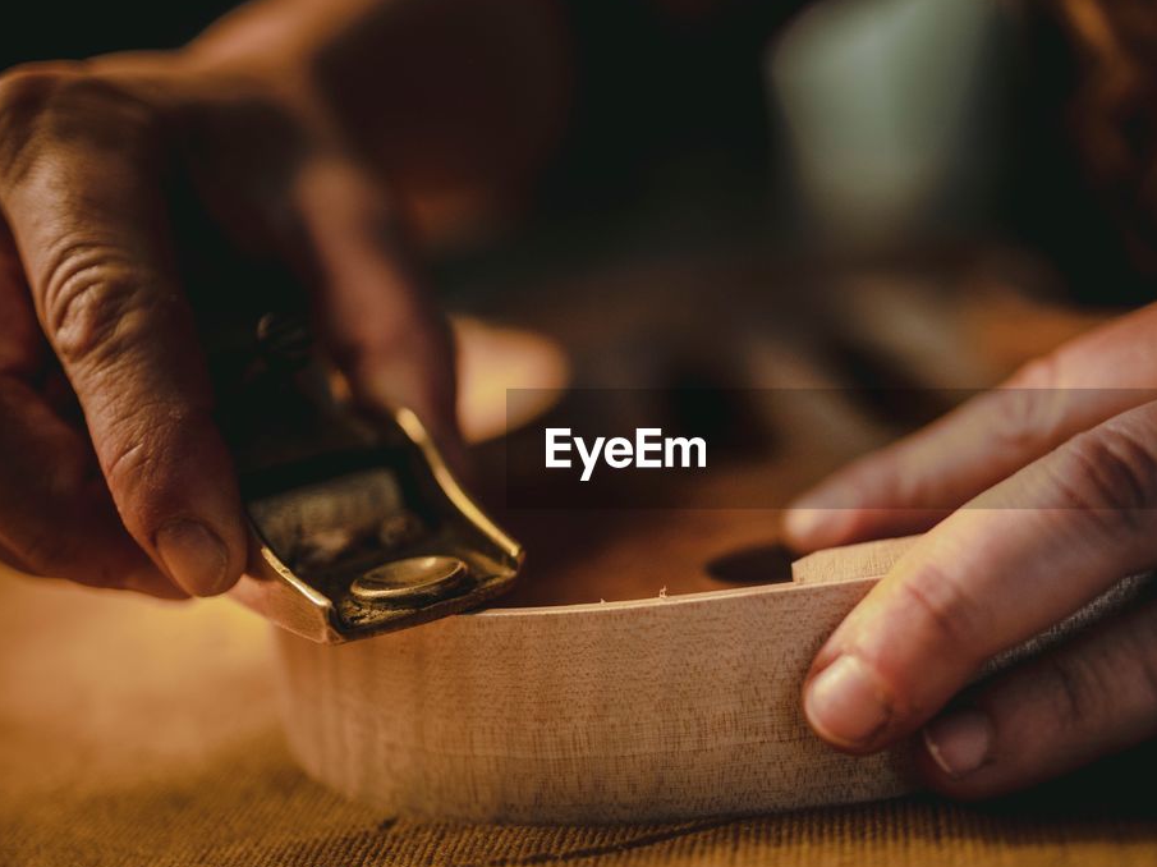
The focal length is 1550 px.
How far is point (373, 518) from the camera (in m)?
0.293
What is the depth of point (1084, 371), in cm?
31.1
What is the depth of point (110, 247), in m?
0.285
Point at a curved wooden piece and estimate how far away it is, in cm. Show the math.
Pixel: (590, 703)
Opposite edges: (289, 730), (904, 756)
Span in pixels = sqrt((904 - 289)^2 + (756 - 730)^2) = 616 px
Physical span ≈ 10.0 cm
Distance from the camera = focal length * physical span / span in pixels = 1550 * 10.0 / 616 = 25.2 cm
